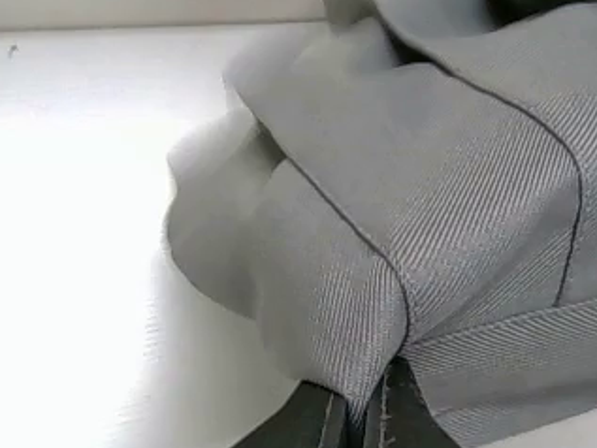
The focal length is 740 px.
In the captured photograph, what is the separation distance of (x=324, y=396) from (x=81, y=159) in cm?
43.1

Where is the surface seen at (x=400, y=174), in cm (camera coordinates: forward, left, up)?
(13.7, -1.9, 0.9)

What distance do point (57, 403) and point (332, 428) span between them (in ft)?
1.298

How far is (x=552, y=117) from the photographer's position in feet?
0.469

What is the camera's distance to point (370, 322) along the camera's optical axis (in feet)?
0.406

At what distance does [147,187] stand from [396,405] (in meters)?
0.427

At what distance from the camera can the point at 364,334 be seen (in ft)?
0.404

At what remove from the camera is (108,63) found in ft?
1.783

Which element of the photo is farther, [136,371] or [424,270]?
[136,371]

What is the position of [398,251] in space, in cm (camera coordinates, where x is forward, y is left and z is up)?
(12.7, -1.7, -0.5)

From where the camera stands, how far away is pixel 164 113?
54.0 centimetres

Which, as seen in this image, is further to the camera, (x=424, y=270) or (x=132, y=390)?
(x=132, y=390)

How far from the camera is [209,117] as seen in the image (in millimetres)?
546

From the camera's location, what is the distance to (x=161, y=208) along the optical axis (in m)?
0.515

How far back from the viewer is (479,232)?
131 mm

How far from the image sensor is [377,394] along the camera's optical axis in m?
0.118

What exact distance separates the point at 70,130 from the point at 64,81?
3.6 centimetres

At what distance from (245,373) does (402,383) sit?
37.7 centimetres

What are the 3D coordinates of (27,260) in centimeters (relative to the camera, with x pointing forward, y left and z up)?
(48.6, 16.8, -2.4)

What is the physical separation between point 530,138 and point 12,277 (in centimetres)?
40.8
